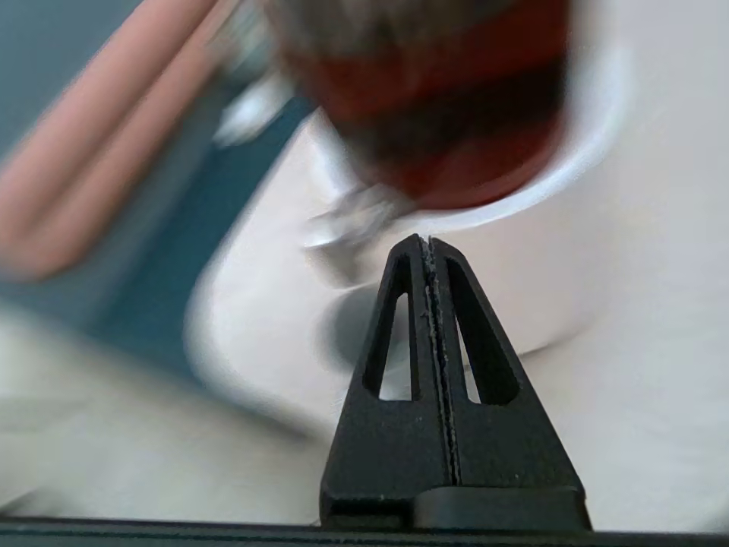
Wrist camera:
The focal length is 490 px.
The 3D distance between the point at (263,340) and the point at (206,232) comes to 0.69 m.
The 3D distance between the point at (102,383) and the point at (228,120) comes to 1.07 m.
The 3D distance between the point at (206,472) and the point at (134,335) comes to 0.52 m.
